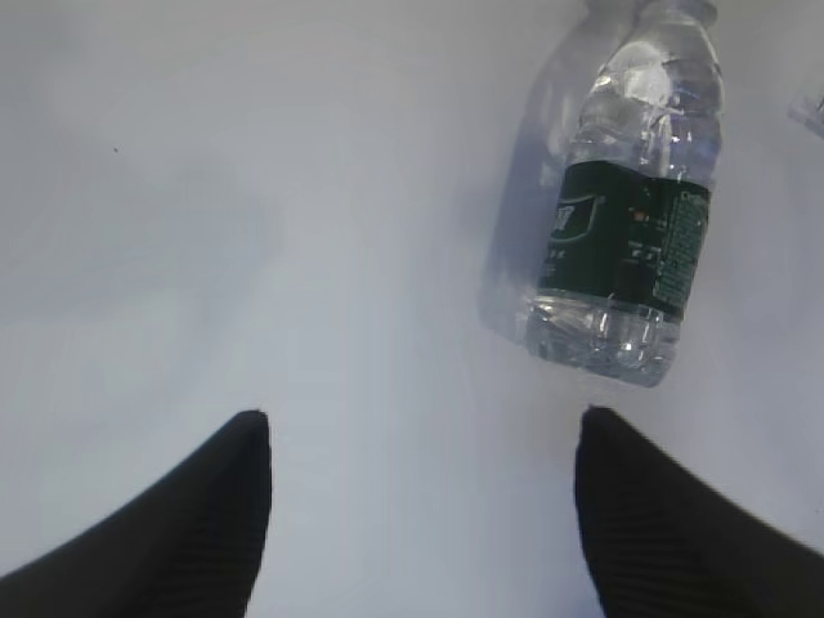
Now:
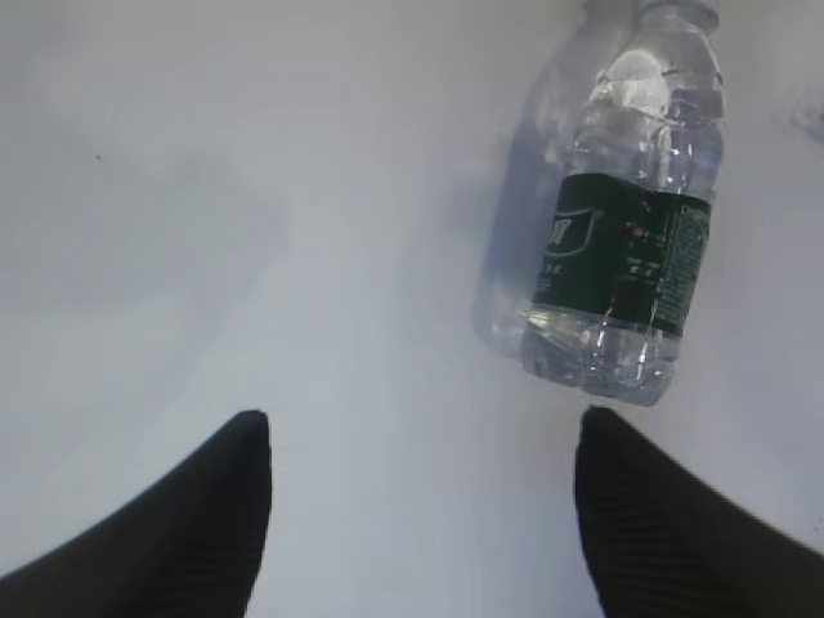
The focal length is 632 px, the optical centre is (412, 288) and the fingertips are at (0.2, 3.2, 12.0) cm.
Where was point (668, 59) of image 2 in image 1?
[668, 50]
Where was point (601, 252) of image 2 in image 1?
[604, 237]
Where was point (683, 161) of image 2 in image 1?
[682, 148]
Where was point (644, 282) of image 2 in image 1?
[645, 265]
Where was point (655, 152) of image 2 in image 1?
[656, 140]
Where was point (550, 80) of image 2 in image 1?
[552, 76]
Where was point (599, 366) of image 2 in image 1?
[602, 347]
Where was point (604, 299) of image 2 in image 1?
[607, 282]
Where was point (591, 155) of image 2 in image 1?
[593, 144]
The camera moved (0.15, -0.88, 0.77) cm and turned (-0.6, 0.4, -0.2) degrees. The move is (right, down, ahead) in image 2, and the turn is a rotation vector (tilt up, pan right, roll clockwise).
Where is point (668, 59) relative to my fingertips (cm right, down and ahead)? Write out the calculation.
Same point in image 1: (668, 50)
Lens distortion: small
Corrected for the turn = (668, 50) rotated by (0.6, -0.4, 0.2) degrees = (665, 44)
Shift in y = 44 - 59 = -15 px
Pixels from centre = 44 - 288 = -244 px
Depth = (focal length * move down - pixels from centre * move ahead) / shift = (632 * (-0.88) - (-244) * 0.77) / (-15) = (-556.16 - (-187.88)) / (-15) = -368.28 / (-15) = 24.6 cm
Right of the camera = (x - centre x) * depth / focal length = (668 - 412) * 24.6 / 632 = 10.0 cm
Down from the camera = (y - centre y) * depth / focal length = (59 - 288) * 24.6 / 632 = -8.9 cm
Offset = (right, down, depth) - fingertips = (10.0, -8.9, 24.6) - (0.2, 3.2, 12.0) = (9.8, -12.1, 12.6) cm
Between the fingers? no
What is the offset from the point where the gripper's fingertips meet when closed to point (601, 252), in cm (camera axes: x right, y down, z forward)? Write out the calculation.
Same point in image 1: (604, 237)
Lens distortion: small
Corrected for the turn = (604, 237) rotated by (0.6, -0.4, 0.2) degrees = (600, 231)
Shift in y = 231 - 252 = -21 px
Pixels from centre = 231 - 288 = -57 px
Depth = (focal length * move down - pixels from centre * move ahead) / shift = (632 * (-0.88) - (-57) * 0.77) / (-21) = (-556.16 - (-43.89)) / (-21) = -512.27 / (-21) = 24.4 cm
Right of the camera = (x - centre x) * depth / focal length = (601 - 412) * 24.4 / 632 = 7.3 cm
Down from the camera = (y - centre y) * depth / focal length = (252 - 288) * 24.4 / 632 = -1.4 cm
Offset = (right, down, depth) - fingertips = (7.3, -1.4, 24.4) - (0.2, 3.2, 12.0) = (7.1, -4.6, 12.4) cm
Between the fingers? no
